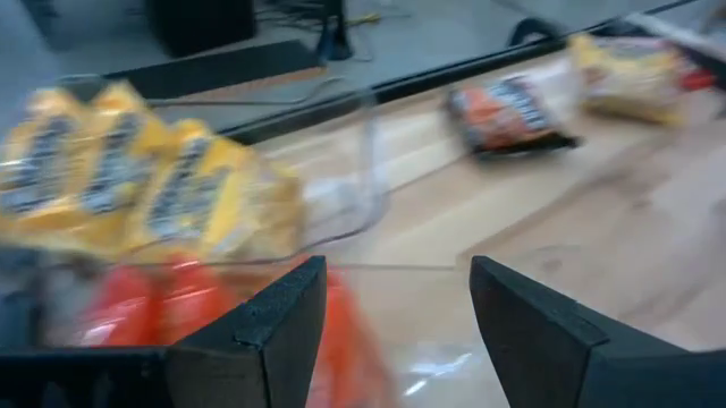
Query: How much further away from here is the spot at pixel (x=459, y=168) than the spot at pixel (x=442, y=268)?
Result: approximately 8.6 centimeters
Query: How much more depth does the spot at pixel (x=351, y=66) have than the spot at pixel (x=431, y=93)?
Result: approximately 177.3 centimeters
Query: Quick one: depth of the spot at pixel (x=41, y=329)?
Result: approximately 24.5 centimeters
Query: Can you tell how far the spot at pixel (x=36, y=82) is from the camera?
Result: approximately 201.2 centimeters
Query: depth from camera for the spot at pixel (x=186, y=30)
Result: approximately 219.1 centimeters
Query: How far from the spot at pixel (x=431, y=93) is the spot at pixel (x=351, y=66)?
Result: approximately 192.2 centimeters
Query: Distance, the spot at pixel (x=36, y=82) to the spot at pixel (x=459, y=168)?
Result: approximately 259.5 centimeters
